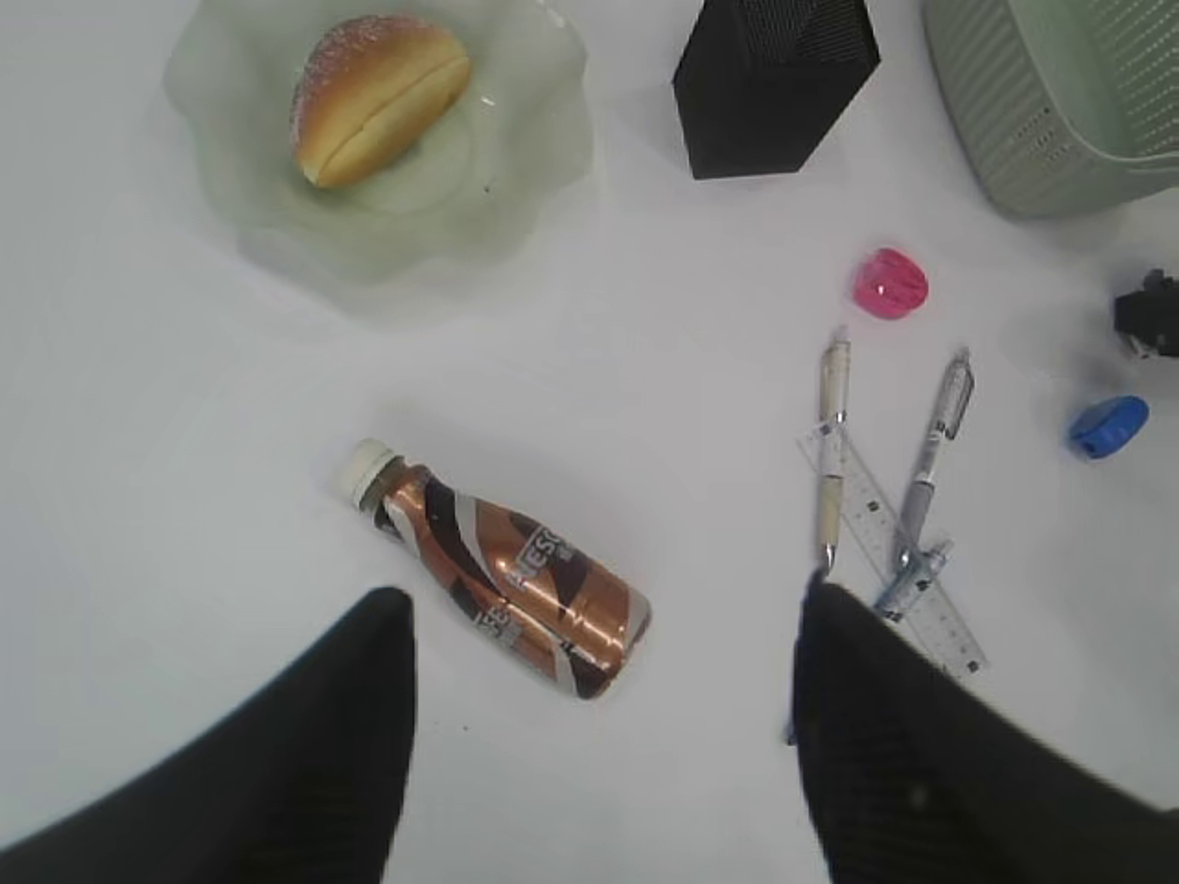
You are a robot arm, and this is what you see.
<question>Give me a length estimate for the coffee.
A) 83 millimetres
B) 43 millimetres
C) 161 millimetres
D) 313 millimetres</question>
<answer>C) 161 millimetres</answer>
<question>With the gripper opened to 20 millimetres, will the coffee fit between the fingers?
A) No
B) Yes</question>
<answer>A) No</answer>
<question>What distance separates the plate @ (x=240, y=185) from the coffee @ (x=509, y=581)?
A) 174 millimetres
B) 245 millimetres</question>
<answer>B) 245 millimetres</answer>
